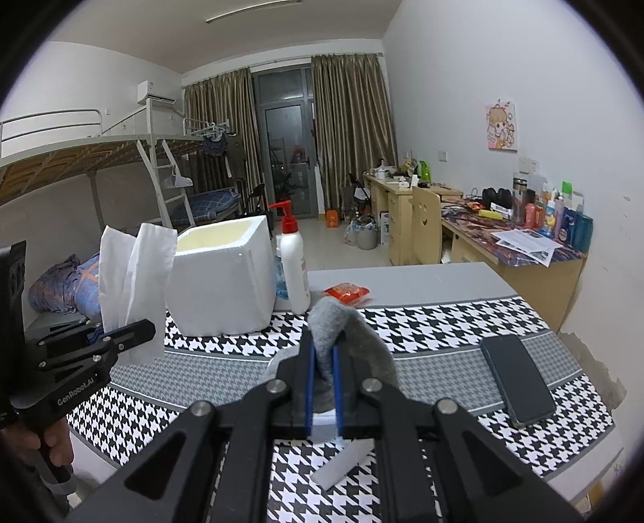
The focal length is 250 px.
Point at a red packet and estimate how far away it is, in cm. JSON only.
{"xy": [346, 291], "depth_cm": 45.4}
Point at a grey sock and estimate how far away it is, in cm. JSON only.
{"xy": [342, 323], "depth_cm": 10.8}
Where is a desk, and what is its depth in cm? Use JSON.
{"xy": [504, 250], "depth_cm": 61.4}
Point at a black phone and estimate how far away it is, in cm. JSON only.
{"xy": [516, 381], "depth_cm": 22.5}
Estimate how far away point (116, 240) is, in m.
0.143
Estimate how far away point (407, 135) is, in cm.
271.0
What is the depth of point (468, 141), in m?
1.387
